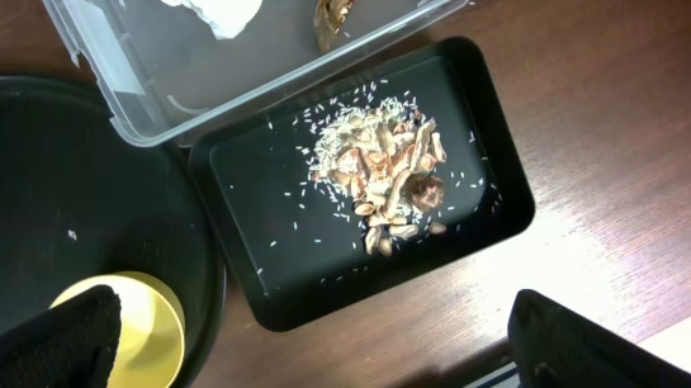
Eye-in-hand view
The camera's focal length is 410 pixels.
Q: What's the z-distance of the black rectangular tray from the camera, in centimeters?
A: 39.8 cm
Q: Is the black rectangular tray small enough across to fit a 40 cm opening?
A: yes
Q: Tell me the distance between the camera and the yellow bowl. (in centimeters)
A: 38.9 cm
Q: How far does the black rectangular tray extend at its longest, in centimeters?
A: 27.7 cm
